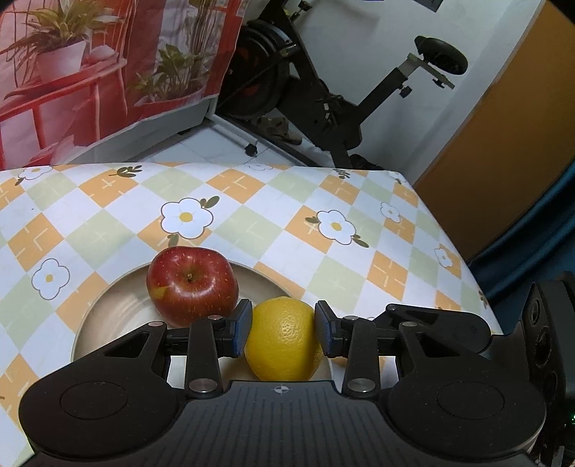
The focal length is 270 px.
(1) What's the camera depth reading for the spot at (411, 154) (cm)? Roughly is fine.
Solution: 119
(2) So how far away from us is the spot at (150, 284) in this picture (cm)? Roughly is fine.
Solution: 16
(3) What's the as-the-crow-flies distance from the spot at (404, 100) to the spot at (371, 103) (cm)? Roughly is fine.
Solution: 31
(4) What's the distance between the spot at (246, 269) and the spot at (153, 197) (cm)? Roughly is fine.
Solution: 14
